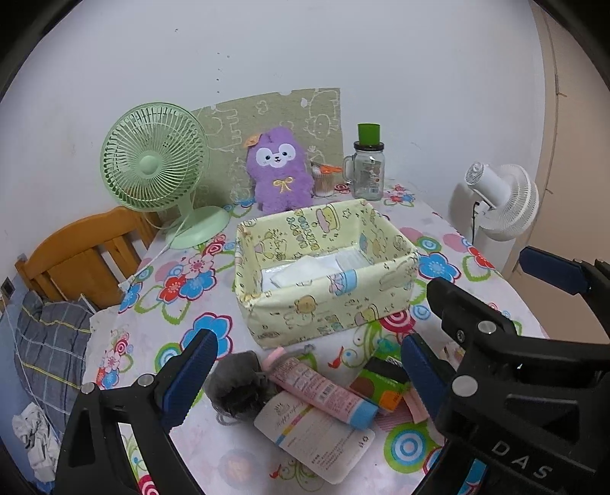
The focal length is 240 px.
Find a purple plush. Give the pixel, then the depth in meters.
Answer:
(280,175), 0.487 meters

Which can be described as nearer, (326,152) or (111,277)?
(326,152)

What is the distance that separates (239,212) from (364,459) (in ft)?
1.867

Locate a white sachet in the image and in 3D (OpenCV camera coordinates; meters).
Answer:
(317, 438), at (0.009, 0.162, 0.178)

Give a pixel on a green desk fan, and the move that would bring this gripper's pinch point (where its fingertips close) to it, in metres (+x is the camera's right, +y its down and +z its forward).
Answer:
[156, 168], offset (-0.260, -0.206, 0.188)

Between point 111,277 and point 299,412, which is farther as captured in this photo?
point 111,277

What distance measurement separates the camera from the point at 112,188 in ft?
1.024

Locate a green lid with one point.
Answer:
[368, 134]

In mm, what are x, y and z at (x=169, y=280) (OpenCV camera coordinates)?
(-268, 28, 398)

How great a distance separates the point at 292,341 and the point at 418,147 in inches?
26.96

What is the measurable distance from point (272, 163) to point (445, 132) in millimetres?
587

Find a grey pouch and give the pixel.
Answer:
(236,388)

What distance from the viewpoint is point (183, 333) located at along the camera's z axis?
0.987 ft

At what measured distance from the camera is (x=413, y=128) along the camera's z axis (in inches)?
22.46

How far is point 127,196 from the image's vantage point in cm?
33.4

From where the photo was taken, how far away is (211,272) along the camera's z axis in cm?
40.4

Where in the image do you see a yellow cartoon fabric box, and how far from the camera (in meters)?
[328,305], 0.231 meters

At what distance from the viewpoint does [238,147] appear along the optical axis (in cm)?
53.3

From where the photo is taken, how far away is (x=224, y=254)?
439mm

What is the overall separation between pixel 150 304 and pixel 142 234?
13.47 inches

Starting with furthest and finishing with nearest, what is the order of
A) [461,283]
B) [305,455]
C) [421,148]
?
[421,148]
[461,283]
[305,455]

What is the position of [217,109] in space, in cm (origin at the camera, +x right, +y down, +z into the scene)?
(-22.4, -39.2, 45.5)

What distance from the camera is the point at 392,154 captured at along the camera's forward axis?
2.024 feet
